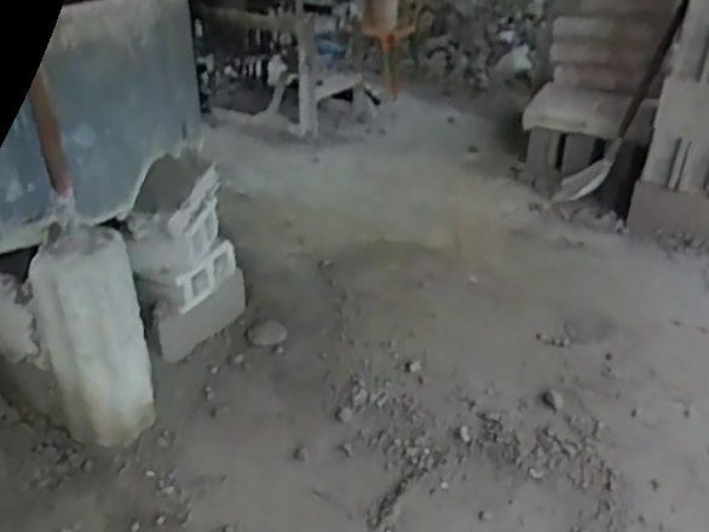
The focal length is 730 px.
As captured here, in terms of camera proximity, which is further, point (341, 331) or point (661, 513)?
point (341, 331)

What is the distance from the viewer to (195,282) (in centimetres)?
212.7

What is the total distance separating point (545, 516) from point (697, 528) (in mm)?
348

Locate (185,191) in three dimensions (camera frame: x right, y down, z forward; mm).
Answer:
(-475, -209, 2042)

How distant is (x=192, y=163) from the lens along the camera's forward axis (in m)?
2.166

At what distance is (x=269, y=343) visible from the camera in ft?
7.407

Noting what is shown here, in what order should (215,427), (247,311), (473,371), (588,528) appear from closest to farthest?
(588,528)
(215,427)
(473,371)
(247,311)

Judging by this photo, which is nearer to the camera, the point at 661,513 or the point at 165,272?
the point at 661,513

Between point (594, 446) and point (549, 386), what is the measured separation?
272 mm

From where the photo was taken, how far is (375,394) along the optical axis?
205.1 cm

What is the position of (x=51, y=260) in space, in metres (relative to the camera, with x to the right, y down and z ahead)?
(-0.683, -0.012, 1.637)

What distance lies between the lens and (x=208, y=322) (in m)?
2.215

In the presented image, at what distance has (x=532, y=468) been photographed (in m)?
1.818

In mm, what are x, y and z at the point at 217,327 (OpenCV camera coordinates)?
(-428, 190, 2261)

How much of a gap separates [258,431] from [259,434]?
0.017m

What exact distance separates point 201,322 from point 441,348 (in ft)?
2.399

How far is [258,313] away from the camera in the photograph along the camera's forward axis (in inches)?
95.12

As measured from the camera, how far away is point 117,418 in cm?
180.7

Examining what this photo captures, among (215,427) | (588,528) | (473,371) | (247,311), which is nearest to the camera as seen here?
(588,528)

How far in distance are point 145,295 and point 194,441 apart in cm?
42.8

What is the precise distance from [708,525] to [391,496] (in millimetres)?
742

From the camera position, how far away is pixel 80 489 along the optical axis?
176.1 centimetres

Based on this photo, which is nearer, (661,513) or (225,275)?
(661,513)
